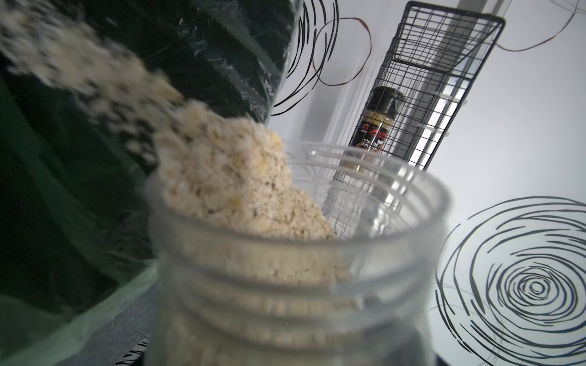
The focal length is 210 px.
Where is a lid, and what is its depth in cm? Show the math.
Pixel: (385, 99)
Edges: (370, 95), (400, 106)
Size in pixels = sqrt((400 - 370)^2 + (106 - 95)^2) = 32 px
True size: about 3.7 cm
Depth = focal length * true size / size in pixels = 210 * 3.7 / 32 = 24.3 cm
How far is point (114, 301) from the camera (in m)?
0.073
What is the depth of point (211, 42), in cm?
11.9
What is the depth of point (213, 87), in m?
0.123
